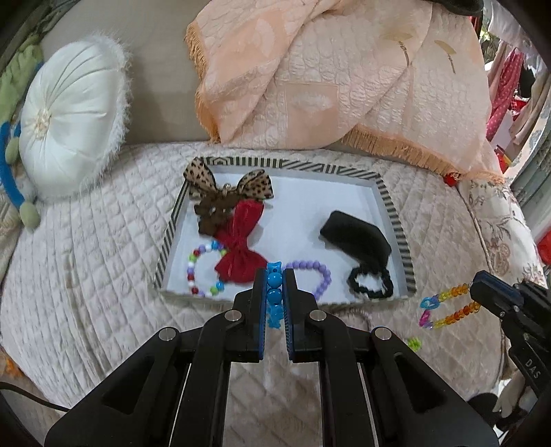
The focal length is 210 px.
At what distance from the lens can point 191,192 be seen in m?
0.315

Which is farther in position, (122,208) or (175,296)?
(122,208)

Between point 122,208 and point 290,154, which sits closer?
point 122,208

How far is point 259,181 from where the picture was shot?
29.3 cm

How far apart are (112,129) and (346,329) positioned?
451 mm

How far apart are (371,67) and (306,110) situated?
0.514 ft

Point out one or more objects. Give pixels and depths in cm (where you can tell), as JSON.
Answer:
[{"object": "striped-rim tray", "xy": [393, 210], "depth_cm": 30.4}, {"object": "peach fringed throw", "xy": [344, 76], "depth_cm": 29.7}, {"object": "leopard bow", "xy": [227, 187], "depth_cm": 31.5}, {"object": "orange-and-rainbow bead bracelet", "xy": [448, 306]}, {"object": "round white cushion", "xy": [69, 117]}, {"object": "red bow", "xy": [241, 248], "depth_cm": 25.8}]

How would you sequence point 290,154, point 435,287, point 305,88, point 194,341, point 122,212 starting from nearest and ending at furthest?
point 194,341, point 435,287, point 122,212, point 305,88, point 290,154

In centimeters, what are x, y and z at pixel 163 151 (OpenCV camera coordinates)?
(-24.7, -16.9, 41.5)

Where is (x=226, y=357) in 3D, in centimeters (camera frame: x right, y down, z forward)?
(-1.6, 4.5, 6.1)

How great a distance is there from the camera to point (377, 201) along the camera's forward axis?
34.7 centimetres

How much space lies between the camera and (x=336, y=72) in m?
0.298

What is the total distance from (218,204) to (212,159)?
0.096 m

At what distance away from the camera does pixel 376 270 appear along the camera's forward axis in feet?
0.881

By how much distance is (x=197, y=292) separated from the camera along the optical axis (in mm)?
240

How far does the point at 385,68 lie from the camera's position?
26.9cm

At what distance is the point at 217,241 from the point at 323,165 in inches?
8.30

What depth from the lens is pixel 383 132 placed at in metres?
0.365
